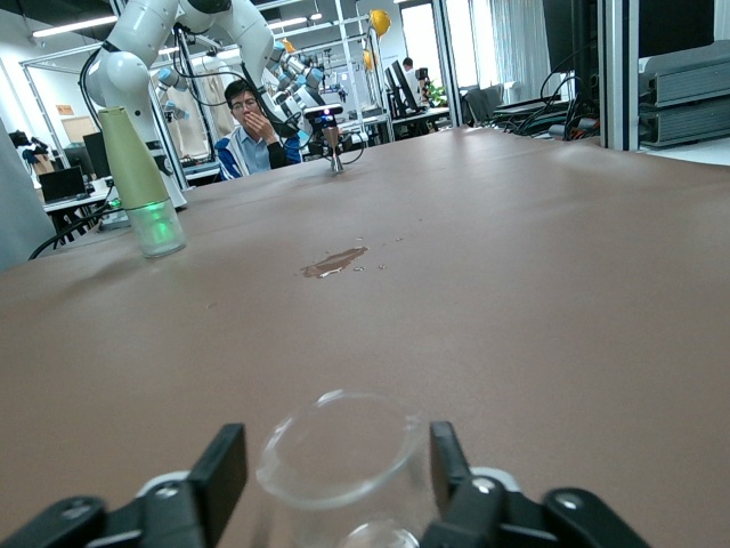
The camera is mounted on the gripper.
Ranking the point at (171, 389) and the point at (688, 166) by depth, the farther comes out as the point at (688, 166).
The point at (241, 218) lies at roughly 90.4 cm from the camera.
From the lens, the point at (449, 328) is about 30.9 cm away.
The distance from the camera to the point at (265, 440) is 23.8 cm.
The point at (699, 95) sits 71.0 cm from the camera.
The point at (184, 515) is at a depth of 9.9 cm.
